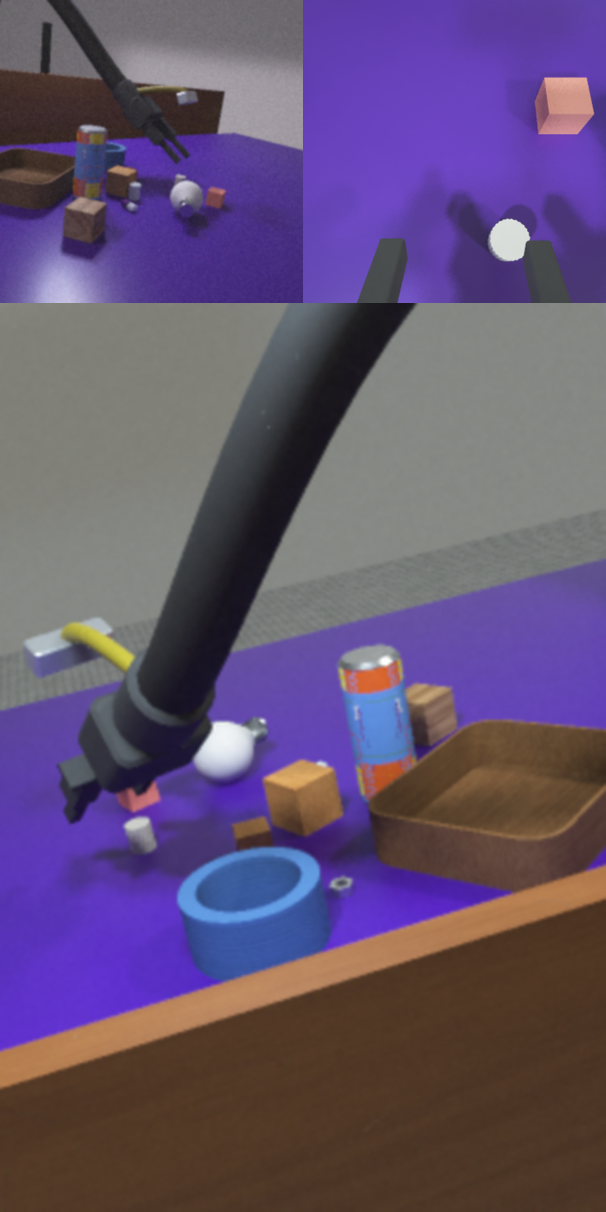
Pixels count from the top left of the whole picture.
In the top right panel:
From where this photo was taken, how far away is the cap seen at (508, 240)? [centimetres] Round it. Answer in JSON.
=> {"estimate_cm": 15}
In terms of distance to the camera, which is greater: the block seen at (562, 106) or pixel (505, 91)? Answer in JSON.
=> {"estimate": "pixel (505, 91)"}
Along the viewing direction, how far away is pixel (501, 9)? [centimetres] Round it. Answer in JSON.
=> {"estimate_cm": 26}
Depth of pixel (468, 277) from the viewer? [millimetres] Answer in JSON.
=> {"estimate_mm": 167}
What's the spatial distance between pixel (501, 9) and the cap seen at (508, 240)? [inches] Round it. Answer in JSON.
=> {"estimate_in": 9}
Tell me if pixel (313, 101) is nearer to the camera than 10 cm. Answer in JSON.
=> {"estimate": false}
